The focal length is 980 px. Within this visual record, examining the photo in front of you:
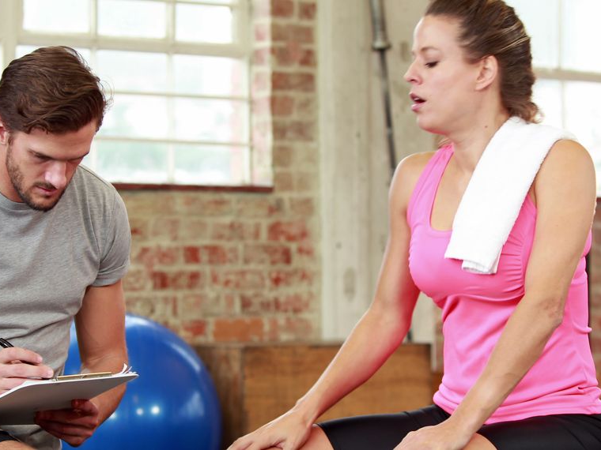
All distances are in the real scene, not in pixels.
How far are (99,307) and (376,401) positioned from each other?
190 centimetres

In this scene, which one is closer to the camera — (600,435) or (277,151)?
(600,435)

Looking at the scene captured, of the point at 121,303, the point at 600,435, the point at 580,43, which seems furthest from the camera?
the point at 580,43

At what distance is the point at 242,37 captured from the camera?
4.35 m

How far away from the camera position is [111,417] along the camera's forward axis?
3.11m

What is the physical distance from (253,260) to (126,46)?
1065 mm

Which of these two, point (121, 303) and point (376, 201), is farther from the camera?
point (376, 201)

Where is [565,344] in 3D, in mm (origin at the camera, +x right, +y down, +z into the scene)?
(478, 217, 1804)

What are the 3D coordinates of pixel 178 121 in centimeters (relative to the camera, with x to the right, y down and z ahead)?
(-53, -45, 425)

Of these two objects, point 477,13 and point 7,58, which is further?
point 7,58

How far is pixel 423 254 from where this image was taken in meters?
1.89

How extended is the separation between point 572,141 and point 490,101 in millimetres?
177

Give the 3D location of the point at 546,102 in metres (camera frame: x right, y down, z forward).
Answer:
(1.24, -0.62, 5.01)

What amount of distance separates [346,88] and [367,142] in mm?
253

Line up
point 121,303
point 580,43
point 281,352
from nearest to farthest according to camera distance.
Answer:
point 121,303
point 281,352
point 580,43

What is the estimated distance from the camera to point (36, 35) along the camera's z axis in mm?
3986

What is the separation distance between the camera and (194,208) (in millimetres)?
4127

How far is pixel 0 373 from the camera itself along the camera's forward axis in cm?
167

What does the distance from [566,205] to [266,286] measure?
103 inches

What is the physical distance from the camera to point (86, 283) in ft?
6.66

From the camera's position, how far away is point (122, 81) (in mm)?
4159

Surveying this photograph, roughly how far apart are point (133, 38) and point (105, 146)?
18.9 inches

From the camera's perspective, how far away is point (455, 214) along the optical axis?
1.91m
